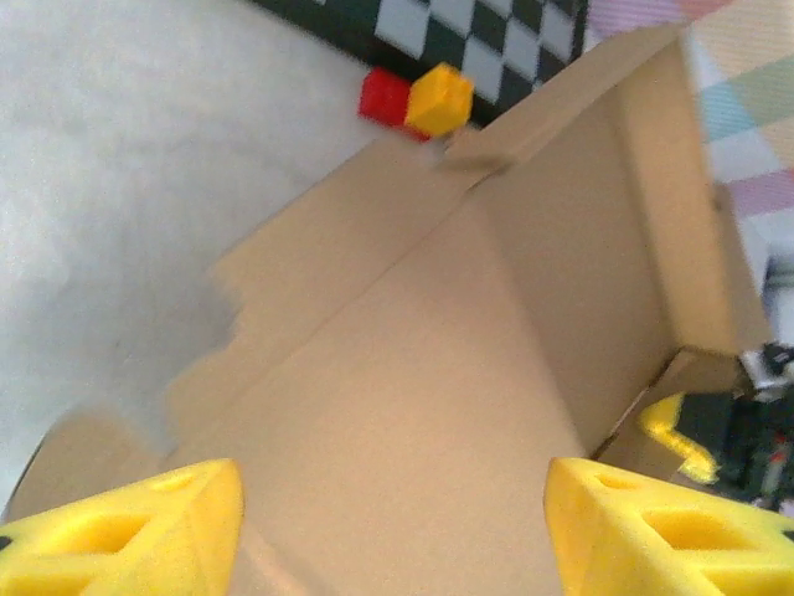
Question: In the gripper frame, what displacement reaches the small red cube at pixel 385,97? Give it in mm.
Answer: left: 4 / up: 49 / forward: 329

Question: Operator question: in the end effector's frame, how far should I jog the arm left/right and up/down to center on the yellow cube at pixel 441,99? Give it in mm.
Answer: right: 36 / up: 48

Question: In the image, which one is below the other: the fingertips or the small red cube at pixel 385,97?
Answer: The fingertips.

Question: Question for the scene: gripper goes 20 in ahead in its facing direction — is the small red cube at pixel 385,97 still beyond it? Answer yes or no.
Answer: No.

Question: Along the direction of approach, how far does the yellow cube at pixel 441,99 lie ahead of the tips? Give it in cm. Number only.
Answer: 31

